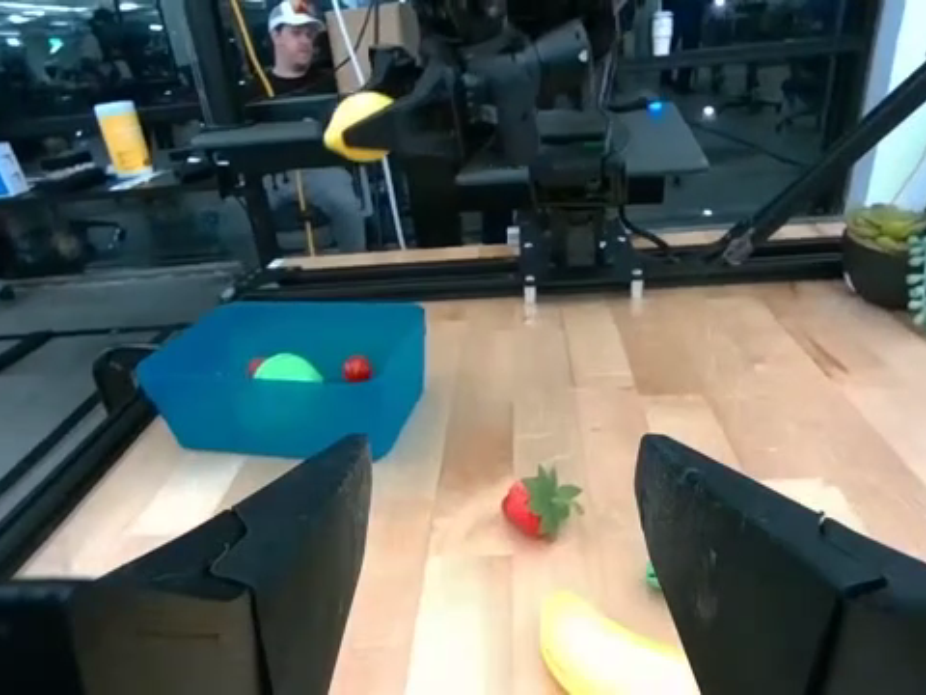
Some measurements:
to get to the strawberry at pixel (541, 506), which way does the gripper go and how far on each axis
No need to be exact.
right by 4 centimeters, then down by 13 centimeters, then forward by 19 centimeters
